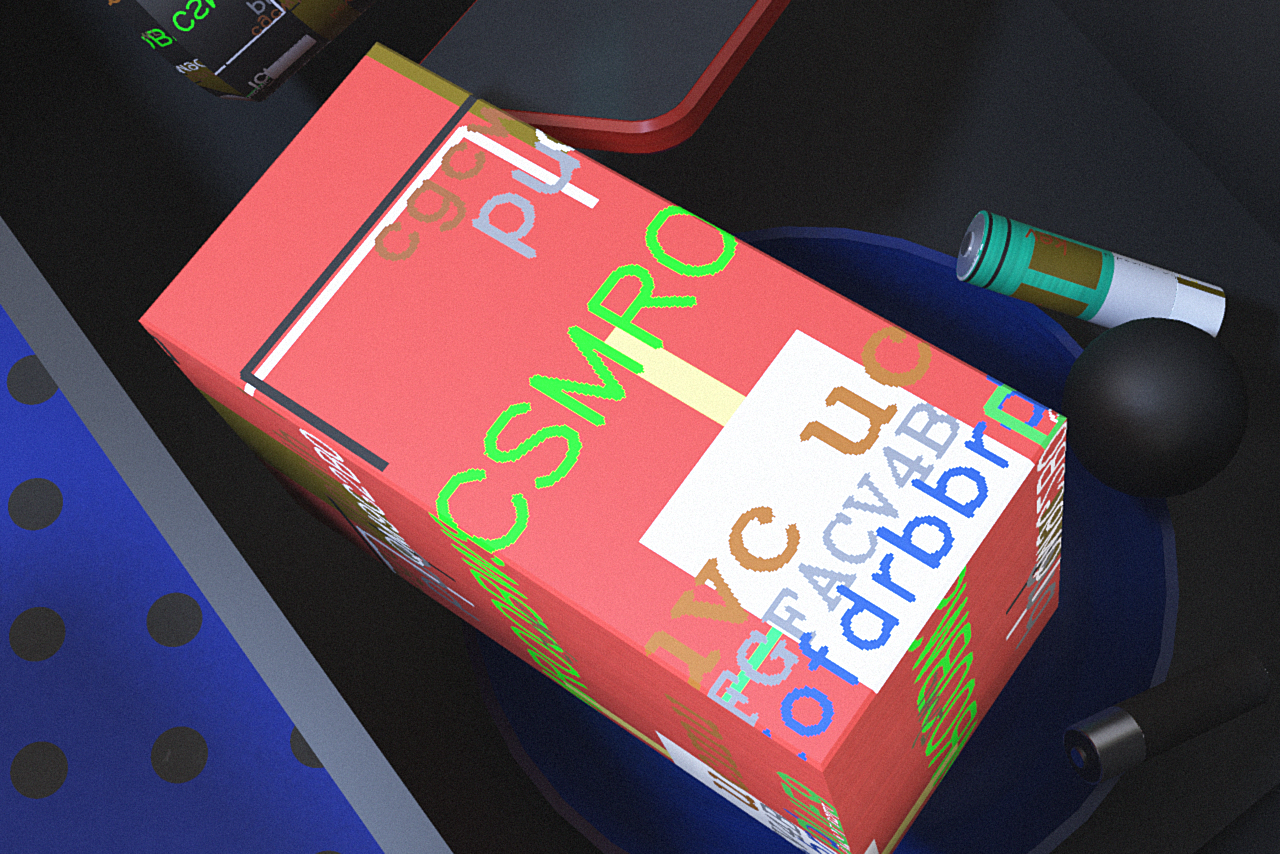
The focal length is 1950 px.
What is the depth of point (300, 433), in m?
0.336
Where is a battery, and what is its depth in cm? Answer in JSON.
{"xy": [1080, 277], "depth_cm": 48.0}
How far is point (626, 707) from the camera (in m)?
0.363
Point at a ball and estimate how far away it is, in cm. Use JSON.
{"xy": [1155, 407], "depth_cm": 44.1}
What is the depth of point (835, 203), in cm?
54.7
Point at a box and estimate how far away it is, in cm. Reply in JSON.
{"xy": [632, 450], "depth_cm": 31.7}
